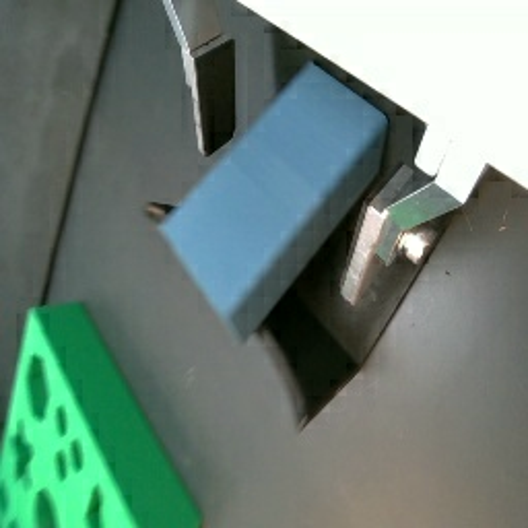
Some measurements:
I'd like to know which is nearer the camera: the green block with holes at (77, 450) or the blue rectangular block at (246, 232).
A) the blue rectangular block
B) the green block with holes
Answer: A
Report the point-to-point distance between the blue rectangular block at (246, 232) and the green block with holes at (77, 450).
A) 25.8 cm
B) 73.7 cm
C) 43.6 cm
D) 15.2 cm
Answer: A
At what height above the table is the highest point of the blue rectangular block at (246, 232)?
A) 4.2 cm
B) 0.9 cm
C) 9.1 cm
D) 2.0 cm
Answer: C
